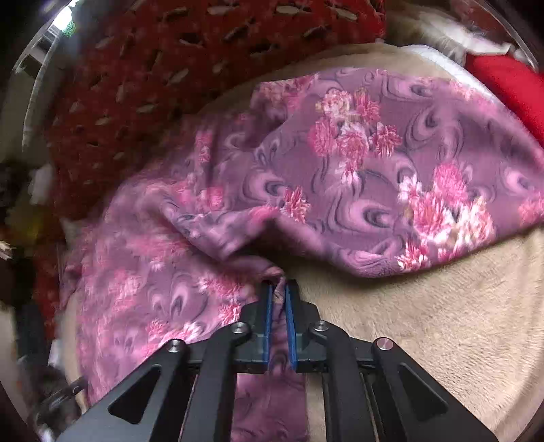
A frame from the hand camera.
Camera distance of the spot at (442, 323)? Roughly 0.069 meters from the viewpoint.
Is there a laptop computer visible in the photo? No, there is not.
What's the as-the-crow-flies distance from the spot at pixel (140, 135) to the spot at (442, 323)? Best guess: 0.453 meters.
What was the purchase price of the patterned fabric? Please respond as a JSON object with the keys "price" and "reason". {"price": null, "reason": "The price cannot be determined from the photo."}
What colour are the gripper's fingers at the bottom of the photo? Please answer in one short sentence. The gripper's fingers are dark grey or black.
